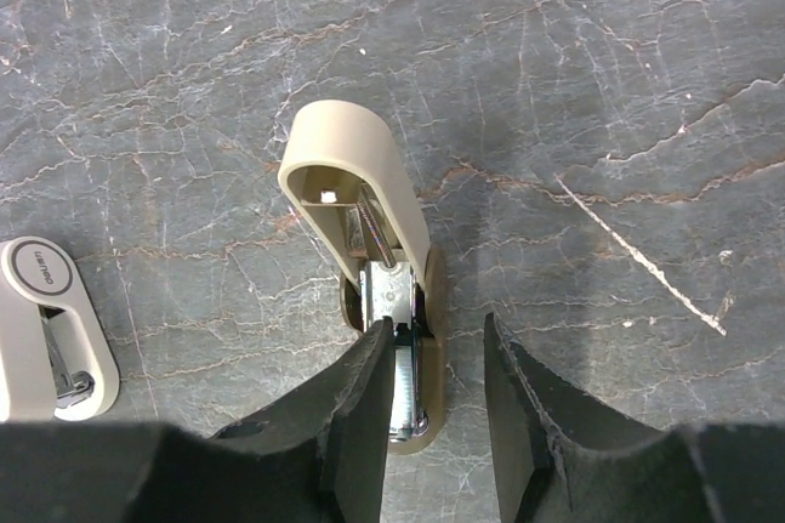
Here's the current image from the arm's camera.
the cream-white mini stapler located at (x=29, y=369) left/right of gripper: left
